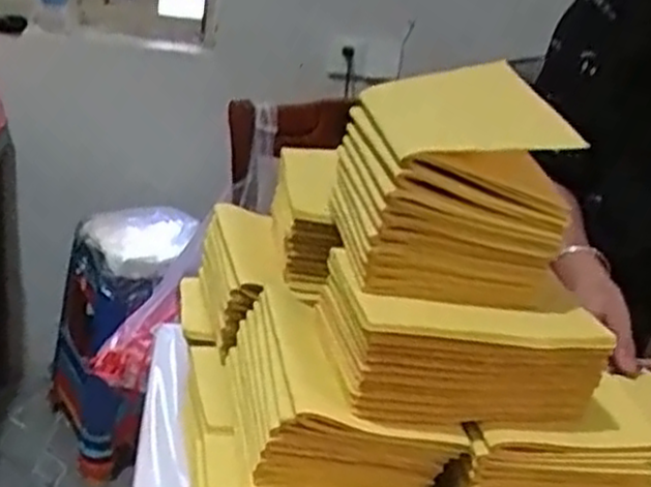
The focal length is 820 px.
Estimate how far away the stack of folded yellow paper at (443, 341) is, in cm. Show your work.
Edges: (316, 305), (601, 373)
Actual span ≈ 19.4 cm
Span in the image = √((601 − 316)² + (373 − 305)²) = 293 px
Depth = focal length × actual span / span in the image = 820 × 19.4 / 293 = 54.3 cm
